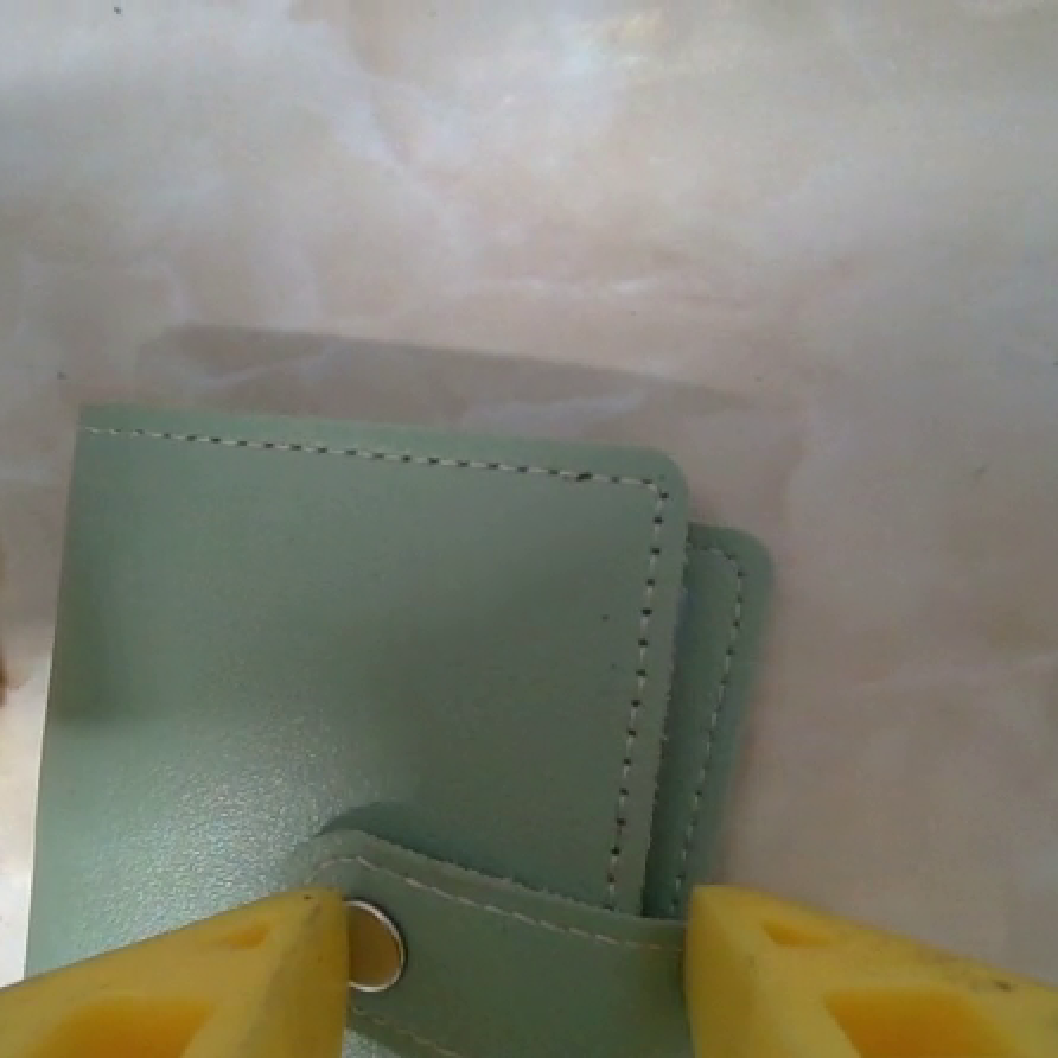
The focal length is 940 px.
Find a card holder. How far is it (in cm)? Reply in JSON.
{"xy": [456, 658], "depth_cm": 9.5}
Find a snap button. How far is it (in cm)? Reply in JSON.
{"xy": [378, 950], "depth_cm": 9.7}
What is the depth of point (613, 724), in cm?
9.1
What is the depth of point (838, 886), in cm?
9.6
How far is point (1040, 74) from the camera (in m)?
0.09
